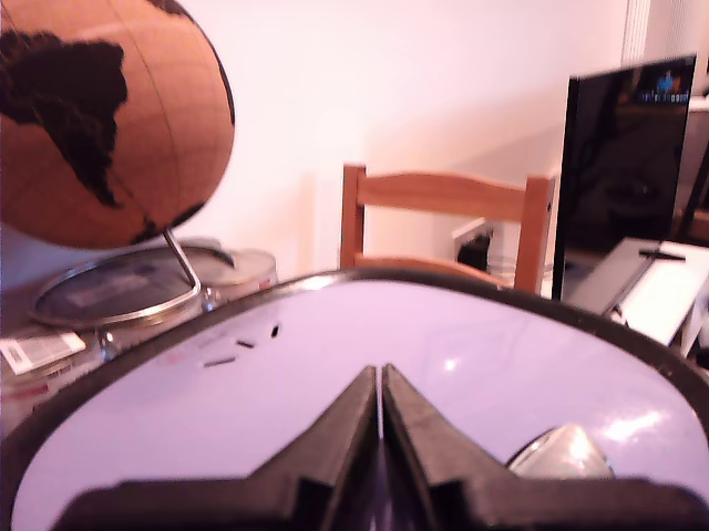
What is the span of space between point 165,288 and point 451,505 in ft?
1.649

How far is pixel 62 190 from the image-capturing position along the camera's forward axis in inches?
15.55

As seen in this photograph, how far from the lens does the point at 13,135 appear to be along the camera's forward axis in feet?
1.198

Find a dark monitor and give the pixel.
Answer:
(627, 166)

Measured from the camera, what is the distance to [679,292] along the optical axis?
1737 millimetres

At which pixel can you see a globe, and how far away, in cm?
(100, 111), 37.5 cm

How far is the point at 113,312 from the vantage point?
470 millimetres

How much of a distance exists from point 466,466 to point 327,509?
2.5 cm

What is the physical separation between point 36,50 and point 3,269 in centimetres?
32.7

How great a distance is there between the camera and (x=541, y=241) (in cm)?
68.4

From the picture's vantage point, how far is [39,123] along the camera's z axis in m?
0.363

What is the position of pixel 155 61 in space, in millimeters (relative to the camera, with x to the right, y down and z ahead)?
(-159, -159, 395)

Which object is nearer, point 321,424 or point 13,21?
point 321,424

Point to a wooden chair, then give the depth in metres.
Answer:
[443, 207], 0.789 metres

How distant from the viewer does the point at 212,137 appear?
0.463 metres

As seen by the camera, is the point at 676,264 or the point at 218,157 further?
the point at 676,264

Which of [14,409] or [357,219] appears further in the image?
[357,219]

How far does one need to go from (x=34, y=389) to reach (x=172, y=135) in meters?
0.227

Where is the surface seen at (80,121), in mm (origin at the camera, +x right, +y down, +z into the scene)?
(-204, -105, 371)

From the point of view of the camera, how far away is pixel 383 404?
0.377 ft
